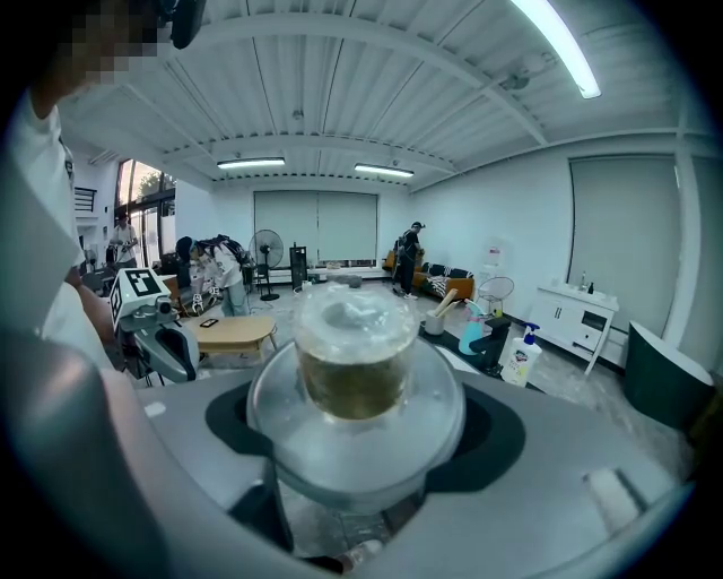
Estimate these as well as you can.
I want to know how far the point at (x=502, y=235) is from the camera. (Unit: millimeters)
Approximately 2419 mm
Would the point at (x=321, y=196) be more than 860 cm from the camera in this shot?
No
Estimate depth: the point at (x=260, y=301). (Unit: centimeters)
Approximately 326.7 cm
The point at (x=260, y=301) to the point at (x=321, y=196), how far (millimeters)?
Approximately 3178 mm
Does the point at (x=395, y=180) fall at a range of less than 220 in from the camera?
Yes
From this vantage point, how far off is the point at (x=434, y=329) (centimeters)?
Approximately 71.4 cm
